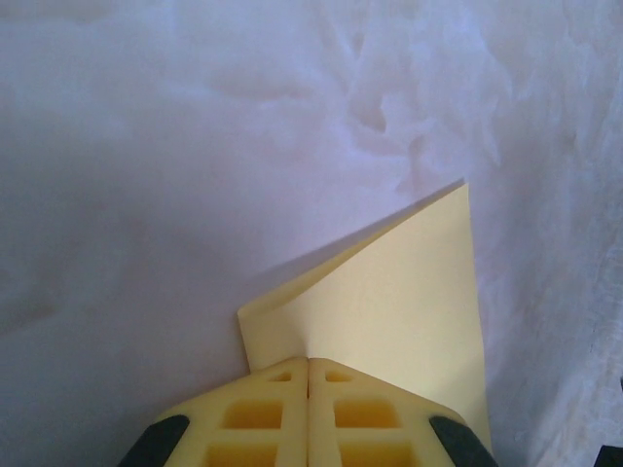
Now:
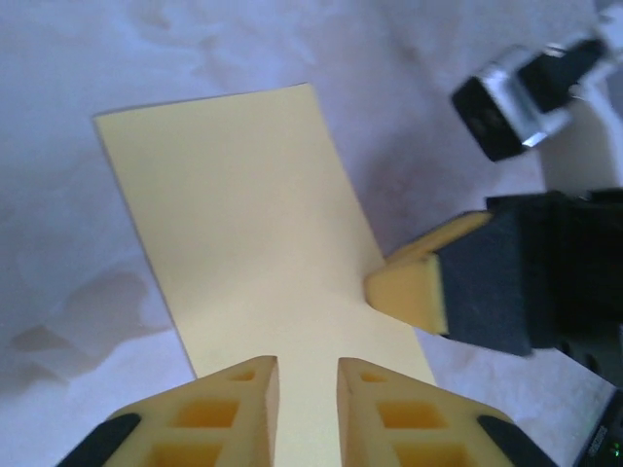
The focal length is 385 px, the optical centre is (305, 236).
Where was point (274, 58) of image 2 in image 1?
[468, 161]
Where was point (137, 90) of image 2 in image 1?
[342, 221]
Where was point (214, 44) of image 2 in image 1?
[421, 147]
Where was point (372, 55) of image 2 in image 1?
[543, 147]
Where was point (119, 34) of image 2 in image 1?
[334, 143]
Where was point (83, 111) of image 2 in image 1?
[283, 258]
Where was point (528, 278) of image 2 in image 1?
out of view
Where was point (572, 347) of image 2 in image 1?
moved
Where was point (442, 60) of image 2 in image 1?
[591, 145]
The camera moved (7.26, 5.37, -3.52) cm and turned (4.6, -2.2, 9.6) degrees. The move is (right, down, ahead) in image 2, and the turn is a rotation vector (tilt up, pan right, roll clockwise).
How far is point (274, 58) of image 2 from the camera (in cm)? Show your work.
Match in image 1: (468, 161)
Lens distortion: small
Without the rotation = (468, 161) rotated by (-4.6, 2.2, -9.6) degrees = (471, 164)
Disparity in x = 471 - 274 = 197 px
Pixels from centre = 471 - 305 = 166 px
Depth = (focal length × move right - pixels from centre × move ahead) / disparity = (385 × 7.26 - 166 × (-3.52)) / 197 = (2795.1 - (-584.32)) / 197 = 3379.42 / 197 = 17.2 cm
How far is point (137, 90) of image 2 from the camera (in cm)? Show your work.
Match in image 1: (342, 221)
Lens distortion: small
Without the rotation = (342, 221) rotated by (-4.6, 2.2, -9.6) degrees = (356, 245)
Disparity in x = 356 - 137 = 219 px
Pixels from centre = 356 - 305 = 51 px
Depth = (focal length × move right - pixels from centre × move ahead) / disparity = (385 × 7.26 - 51 × (-3.52)) / 219 = (2795.1 - (-179.52)) / 219 = 2974.62 / 219 = 13.6 cm
